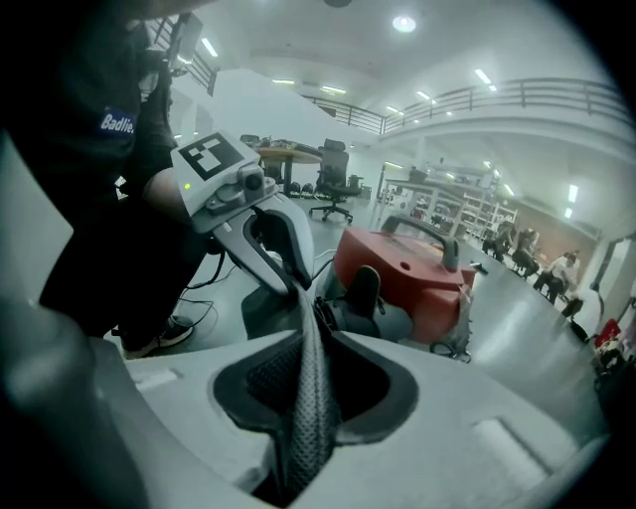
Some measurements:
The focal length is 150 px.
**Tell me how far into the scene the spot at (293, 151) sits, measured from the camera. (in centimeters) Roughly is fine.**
Roughly 118 cm.

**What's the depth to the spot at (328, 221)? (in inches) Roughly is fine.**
About 79 in from the camera.

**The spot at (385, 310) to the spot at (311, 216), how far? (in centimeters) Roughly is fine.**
Somewhere around 212 cm.

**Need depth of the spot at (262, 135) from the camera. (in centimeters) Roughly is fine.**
Approximately 320 cm.

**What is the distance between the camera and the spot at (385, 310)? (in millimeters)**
132 mm.

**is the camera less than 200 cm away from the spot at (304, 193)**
no

